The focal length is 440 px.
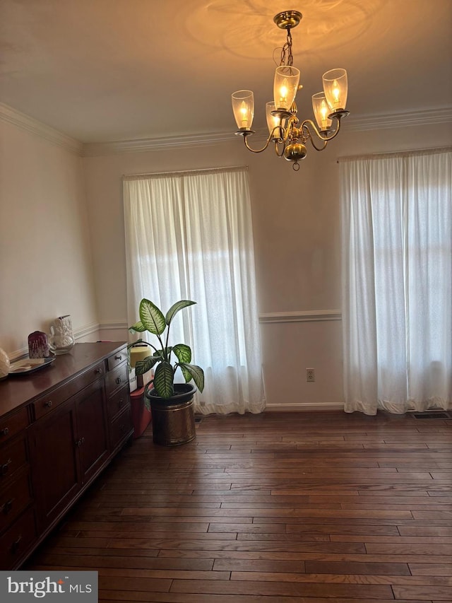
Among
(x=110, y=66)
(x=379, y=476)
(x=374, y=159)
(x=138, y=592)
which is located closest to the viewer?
(x=138, y=592)

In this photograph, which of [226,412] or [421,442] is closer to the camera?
[421,442]

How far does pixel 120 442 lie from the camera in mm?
3389

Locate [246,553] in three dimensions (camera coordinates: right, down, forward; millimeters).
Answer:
(105, 1311, 2287)

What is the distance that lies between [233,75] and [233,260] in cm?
163

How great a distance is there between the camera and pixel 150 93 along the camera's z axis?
2.93m

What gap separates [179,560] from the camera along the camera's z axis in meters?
2.27

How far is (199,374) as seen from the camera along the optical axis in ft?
11.8

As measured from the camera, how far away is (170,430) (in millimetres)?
3574

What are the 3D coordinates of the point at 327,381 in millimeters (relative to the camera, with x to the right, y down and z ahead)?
(949, 747, 4117)

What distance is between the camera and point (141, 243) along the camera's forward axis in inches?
162

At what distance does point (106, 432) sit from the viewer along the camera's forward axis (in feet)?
10.3

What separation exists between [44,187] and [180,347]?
1663 mm

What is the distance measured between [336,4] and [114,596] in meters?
2.90

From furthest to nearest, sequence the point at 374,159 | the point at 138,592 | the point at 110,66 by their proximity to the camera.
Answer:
1. the point at 374,159
2. the point at 110,66
3. the point at 138,592

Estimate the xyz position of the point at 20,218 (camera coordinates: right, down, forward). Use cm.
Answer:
(-146, -59, 312)

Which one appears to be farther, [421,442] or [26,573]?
[421,442]

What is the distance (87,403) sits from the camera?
290 centimetres

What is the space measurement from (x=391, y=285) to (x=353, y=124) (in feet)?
4.67

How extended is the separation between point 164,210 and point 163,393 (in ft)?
5.52

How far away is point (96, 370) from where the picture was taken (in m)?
3.02

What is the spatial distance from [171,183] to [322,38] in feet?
6.62
